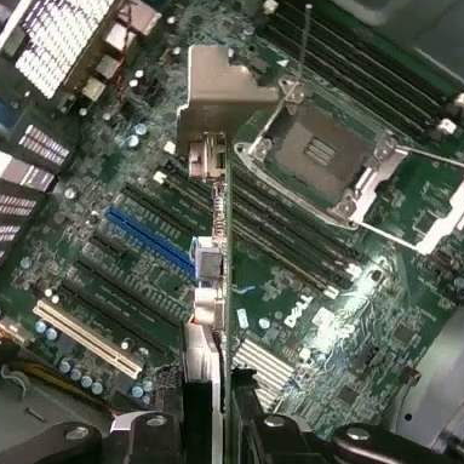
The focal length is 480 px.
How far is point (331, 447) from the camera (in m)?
0.102
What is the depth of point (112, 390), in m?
0.341
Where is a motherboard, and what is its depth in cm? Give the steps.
Pixel: (339, 308)
Edges: (96, 395), (340, 11)
Apparent size = √((340 - 96)² + (395 - 11)²) = 455 px
Real size ≈ 31.9 cm
Distance from the camera = focal length × real size / apparent size = 480 × 31.9 / 455 = 33.7 cm
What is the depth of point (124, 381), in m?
0.340
